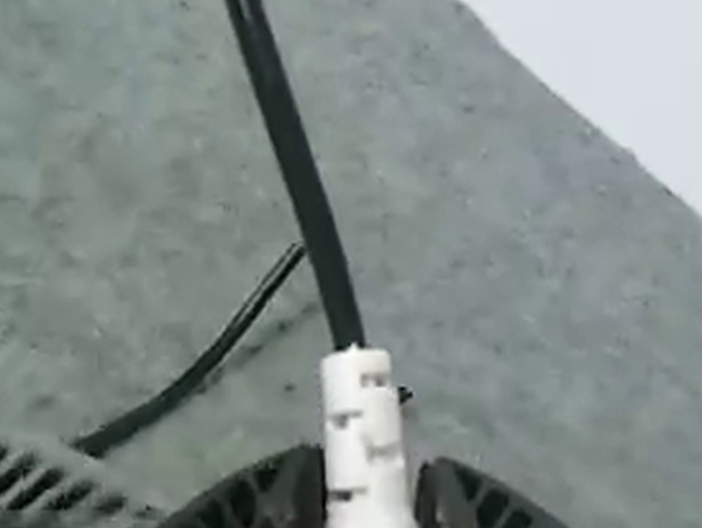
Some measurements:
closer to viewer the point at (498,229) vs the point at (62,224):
point at (62,224)
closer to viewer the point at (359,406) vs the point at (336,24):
point at (359,406)
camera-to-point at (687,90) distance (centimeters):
49.5
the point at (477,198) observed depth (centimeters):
47.9
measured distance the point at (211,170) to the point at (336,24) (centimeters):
12.0
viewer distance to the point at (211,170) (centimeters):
44.3
